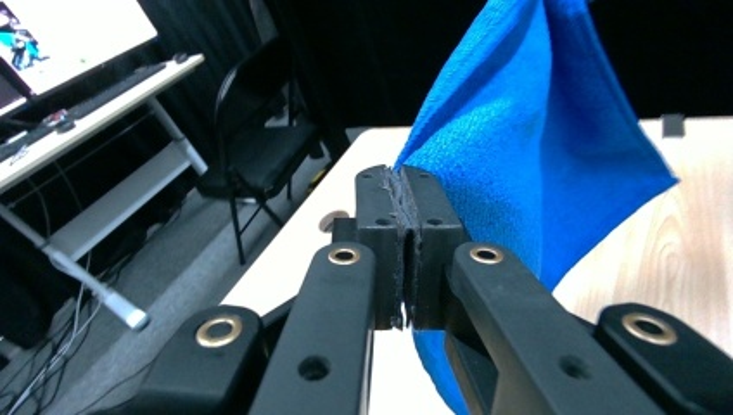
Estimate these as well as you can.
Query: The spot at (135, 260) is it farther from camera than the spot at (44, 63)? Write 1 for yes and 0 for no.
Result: 1
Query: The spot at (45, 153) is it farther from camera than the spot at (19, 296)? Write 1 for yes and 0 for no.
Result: 0
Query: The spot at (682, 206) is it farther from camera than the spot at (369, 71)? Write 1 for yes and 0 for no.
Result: 0
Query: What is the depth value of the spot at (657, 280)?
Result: Around 1.1 ft.
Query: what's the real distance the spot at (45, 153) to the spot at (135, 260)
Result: approx 2.9 ft
